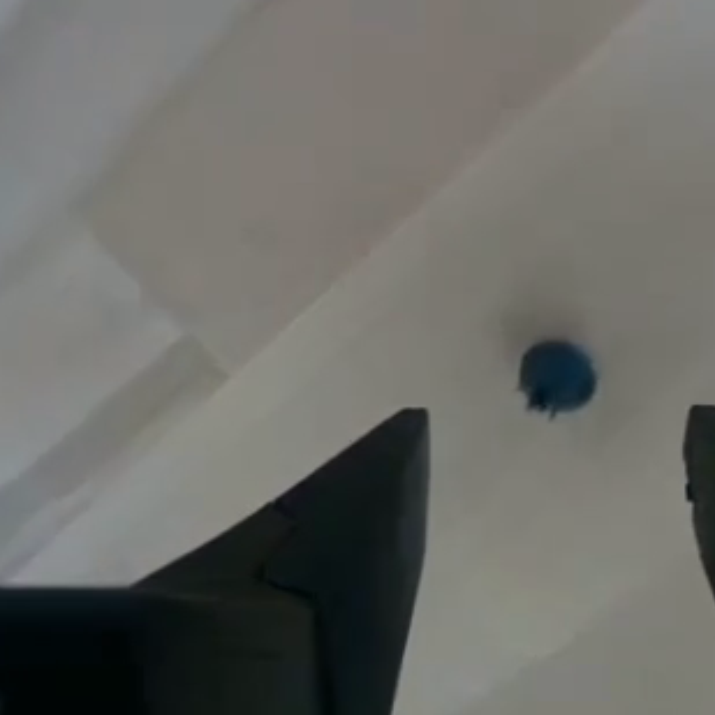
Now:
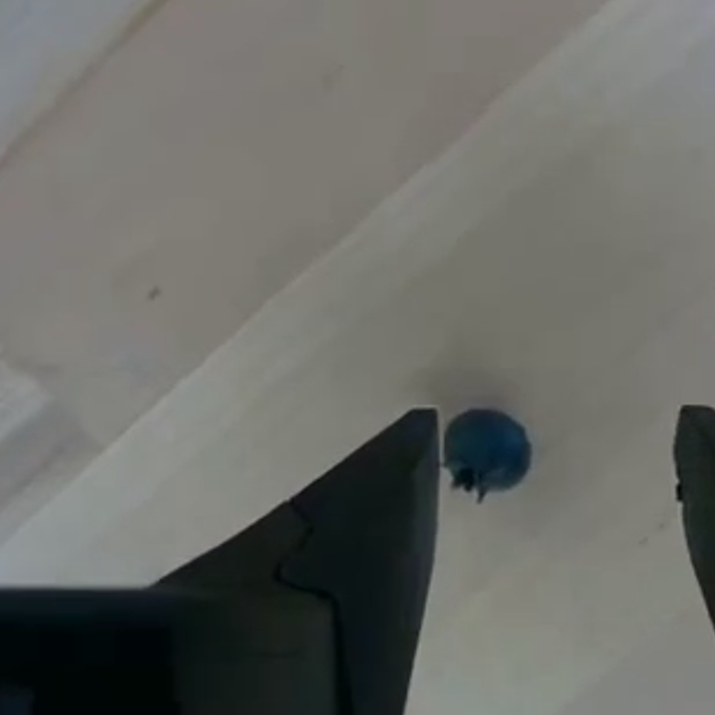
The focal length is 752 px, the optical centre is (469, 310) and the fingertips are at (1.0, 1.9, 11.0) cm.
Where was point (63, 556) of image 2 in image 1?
[195, 469]
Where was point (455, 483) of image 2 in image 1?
[529, 406]
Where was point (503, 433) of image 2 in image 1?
[571, 362]
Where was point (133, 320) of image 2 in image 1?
[252, 264]
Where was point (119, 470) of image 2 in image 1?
[242, 395]
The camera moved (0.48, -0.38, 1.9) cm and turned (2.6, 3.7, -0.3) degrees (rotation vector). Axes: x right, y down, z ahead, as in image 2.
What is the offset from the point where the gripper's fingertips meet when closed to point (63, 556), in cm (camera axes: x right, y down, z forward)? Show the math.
Match in image 1: (195, 469)
Lens distortion: small
With the camera's turn undone = (195, 469) rotated by (-2.6, -3.7, 0.3) degrees = (134, 508)
Parallax in x = 134 - 63 = 71 px
Pixels from centre = 134 - 469 = -335 px
Depth = (focal length * move right - pixels from centre * move ahead) / parallax = (752 * 0.48 - (-335) * 1.9) / 71 = (360.96 - (-636.5)) / 71 = 997.46 / 71 = 14.0 cm
Right of the camera = (x - centre x) * depth / focal length = (63 - 469) * 14.0 / 752 = -7.6 cm
Down from the camera = (y - centre y) * depth / focal length = (556 - 310) * 14.0 / 752 = 4.6 cm
Offset = (right, down, depth) - fingertips = (-7.6, 4.6, 14.0) - (1.0, 1.9, 11.0) = (-8.6, 2.7, 3.0) cm
Would closing now pinch that exact spot? no
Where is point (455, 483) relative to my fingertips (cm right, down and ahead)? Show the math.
Match in image 1: (529, 406)
Lens distortion: small
With the camera's turn undone = (529, 406) rotated by (-2.6, -3.7, 0.3) degrees = (480, 441)
Parallax in y = 441 - 483 = -42 px
Pixels from centre = 441 - 310 = 131 px
Depth = (focal length * move down - pixels from centre * move ahead) / parallax = (752 * (-0.38) - 131 * 1.9) / (-42) = (-285.76 - 248.9) / (-42) = -534.66 / (-42) = 12.7 cm
Right of the camera = (x - centre x) * depth / focal length = (455 - 469) * 12.7 / 752 = -0.2 cm
Down from the camera = (y - centre y) * depth / focal length = (483 - 310) * 12.7 / 752 = 2.9 cm
Offset = (right, down, depth) - fingertips = (-0.2, 2.9, 12.7) - (1.0, 1.9, 11.0) = (-1.2, 1.0, 1.7) cm
Would closing now pinch that exact spot? maybe
